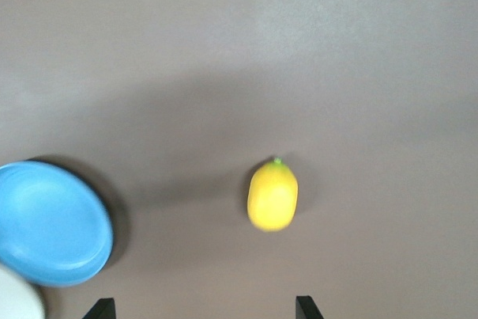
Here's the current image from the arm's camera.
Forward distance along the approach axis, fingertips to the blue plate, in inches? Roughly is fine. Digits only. 11
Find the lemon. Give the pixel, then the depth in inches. (x=272, y=197), 14 inches
